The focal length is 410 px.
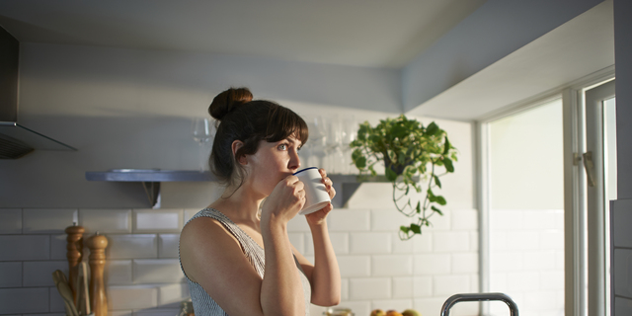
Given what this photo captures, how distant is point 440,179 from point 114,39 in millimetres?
1614

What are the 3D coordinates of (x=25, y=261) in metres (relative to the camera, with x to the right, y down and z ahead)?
(-1.20, 0.42, 1.70)

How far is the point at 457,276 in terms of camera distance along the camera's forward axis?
201 cm

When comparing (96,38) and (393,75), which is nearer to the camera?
(96,38)

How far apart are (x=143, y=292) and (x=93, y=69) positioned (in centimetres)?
99

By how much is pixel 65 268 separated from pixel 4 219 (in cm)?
32

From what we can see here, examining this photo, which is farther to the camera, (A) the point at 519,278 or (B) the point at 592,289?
(A) the point at 519,278

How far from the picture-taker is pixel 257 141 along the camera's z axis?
92cm

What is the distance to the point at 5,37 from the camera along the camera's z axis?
1.62 m

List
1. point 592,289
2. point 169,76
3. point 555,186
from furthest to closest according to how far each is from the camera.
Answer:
point 169,76 → point 555,186 → point 592,289

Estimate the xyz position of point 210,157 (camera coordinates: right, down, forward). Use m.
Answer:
(-0.27, 0.00, 1.05)

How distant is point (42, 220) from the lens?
1713 mm

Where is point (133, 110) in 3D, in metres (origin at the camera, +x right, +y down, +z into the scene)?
(-0.81, -0.21, 1.82)

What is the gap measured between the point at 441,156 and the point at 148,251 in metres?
1.29

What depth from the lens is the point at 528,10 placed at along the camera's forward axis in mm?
1175

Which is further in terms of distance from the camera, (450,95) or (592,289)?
(450,95)

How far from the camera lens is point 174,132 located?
1851mm

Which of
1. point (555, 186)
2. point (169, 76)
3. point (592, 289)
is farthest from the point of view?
point (169, 76)

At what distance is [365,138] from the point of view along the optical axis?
5.51ft

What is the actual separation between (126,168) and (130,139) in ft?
0.42

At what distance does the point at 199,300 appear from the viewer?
90cm

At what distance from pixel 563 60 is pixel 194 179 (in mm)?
1320

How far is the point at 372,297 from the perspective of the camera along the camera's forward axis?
6.31 feet
